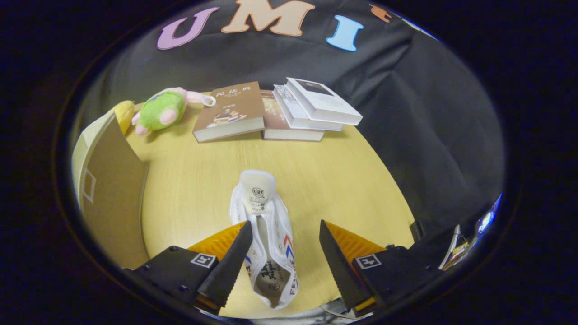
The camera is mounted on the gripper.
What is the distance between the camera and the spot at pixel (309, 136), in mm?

Roughly 376 mm.

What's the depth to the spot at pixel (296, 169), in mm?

322 mm or so.

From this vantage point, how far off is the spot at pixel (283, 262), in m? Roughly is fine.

About 0.14 m from the camera.

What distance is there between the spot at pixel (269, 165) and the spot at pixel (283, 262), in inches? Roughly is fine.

Looks like 8 in.

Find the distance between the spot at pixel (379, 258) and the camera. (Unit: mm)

About 63 mm from the camera.

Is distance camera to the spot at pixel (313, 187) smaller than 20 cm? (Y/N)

N

